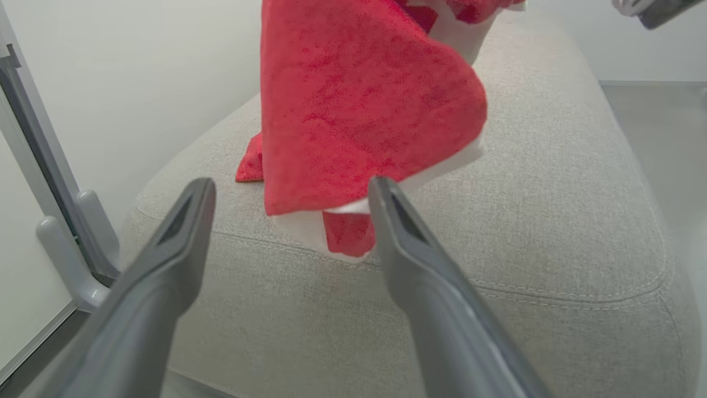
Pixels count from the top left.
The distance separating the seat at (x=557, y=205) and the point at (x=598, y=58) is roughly 1.161 meters.
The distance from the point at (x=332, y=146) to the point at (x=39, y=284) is 0.679 meters.
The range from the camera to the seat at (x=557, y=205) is 0.353 meters.
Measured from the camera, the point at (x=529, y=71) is 0.588 meters away.
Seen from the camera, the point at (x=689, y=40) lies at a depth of 1.180 meters.
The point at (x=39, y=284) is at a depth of 0.596 meters.
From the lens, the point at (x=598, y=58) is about 1.265 meters away.
